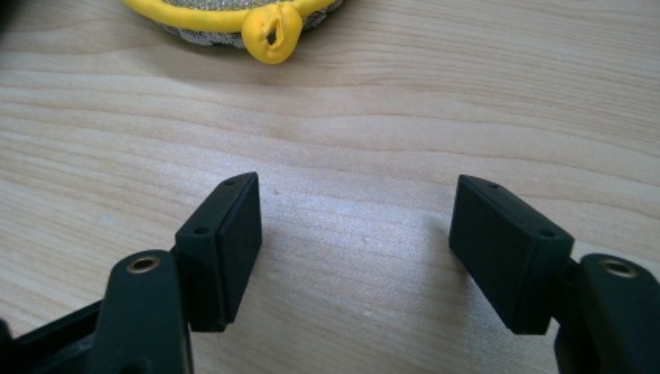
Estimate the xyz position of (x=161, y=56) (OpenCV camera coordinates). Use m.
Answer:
(-0.073, -0.057, 0.146)

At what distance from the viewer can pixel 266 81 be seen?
14.0 cm

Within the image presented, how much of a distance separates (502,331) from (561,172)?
64 millimetres

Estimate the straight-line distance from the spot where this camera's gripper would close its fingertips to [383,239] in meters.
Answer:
0.013

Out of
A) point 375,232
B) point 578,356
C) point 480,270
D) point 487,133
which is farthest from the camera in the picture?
point 487,133

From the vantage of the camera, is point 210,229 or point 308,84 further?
point 308,84

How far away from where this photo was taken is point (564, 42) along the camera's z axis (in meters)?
0.155

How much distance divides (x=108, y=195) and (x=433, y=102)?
0.125m

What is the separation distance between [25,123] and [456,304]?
167 mm

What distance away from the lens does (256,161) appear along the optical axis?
12.2 cm

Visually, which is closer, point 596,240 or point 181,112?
point 596,240

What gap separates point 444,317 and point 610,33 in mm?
160

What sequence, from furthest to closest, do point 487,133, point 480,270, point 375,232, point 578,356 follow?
point 487,133, point 375,232, point 480,270, point 578,356

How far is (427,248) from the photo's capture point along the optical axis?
0.352 feet

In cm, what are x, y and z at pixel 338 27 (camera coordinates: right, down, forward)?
(0.5, -7.5, 15.7)

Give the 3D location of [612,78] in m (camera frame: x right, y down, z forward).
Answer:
(0.122, -0.047, 0.144)

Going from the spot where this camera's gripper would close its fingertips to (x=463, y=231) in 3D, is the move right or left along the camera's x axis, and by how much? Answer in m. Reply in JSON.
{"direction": "right", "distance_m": 0.027}

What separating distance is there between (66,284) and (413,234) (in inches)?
4.23

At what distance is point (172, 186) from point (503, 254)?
4.05 inches

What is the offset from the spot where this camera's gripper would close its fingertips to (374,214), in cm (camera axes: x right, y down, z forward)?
(0.6, 0.1, 0.0)

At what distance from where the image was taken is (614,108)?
0.137 metres

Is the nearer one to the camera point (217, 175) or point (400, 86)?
point (217, 175)

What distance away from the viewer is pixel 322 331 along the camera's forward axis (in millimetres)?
95

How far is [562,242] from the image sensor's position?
6.4 cm

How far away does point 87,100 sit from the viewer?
0.134m

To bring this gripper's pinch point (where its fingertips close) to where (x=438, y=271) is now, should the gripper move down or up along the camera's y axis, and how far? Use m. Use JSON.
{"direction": "down", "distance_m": 0.018}

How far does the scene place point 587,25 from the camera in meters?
0.160
